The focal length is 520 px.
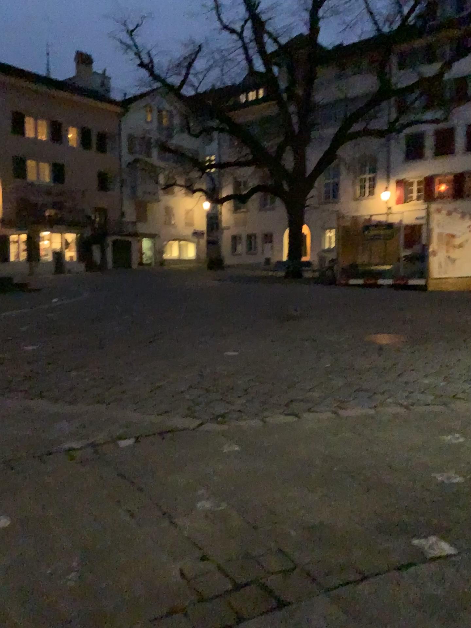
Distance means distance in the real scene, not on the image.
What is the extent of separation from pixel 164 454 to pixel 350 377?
186 centimetres

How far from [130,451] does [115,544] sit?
0.82 metres

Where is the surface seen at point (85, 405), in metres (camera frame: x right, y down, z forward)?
(-0.89, 0.58, 3.10)

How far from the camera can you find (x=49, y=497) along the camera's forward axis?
181 centimetres

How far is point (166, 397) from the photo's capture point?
3289 mm

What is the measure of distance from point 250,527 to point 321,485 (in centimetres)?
40

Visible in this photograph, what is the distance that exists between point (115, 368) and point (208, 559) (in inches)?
113

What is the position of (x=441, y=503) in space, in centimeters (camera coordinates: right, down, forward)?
(69, 65, 173)

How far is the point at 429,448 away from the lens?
222cm

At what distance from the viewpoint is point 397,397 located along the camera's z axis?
3.14 meters

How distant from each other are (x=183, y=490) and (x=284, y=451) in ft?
1.85

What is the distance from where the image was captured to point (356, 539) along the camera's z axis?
4.93 feet

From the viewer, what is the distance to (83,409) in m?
3.00

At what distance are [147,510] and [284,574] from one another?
0.56 metres

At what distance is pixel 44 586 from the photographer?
1.29 metres

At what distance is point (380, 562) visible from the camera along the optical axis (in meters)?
1.39

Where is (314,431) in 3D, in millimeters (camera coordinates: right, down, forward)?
(385, 603, 2521)

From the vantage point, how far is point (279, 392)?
337 centimetres
